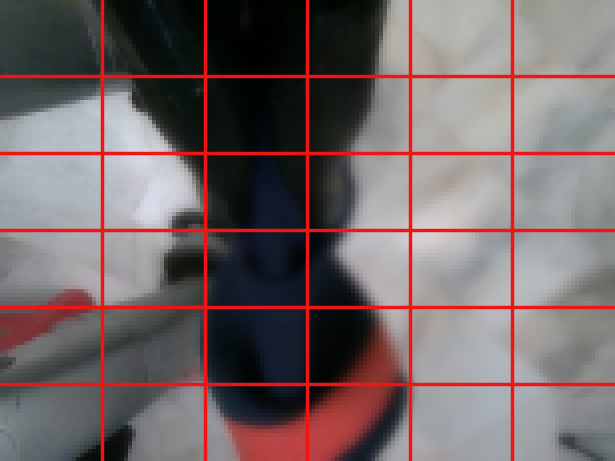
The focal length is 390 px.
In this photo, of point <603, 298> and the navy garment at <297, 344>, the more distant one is point <603, 298>.
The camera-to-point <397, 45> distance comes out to 800 mm.
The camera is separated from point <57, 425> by 245 mm.
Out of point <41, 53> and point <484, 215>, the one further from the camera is point <484, 215>.
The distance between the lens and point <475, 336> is 952 mm.
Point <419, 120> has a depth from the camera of 835 mm.
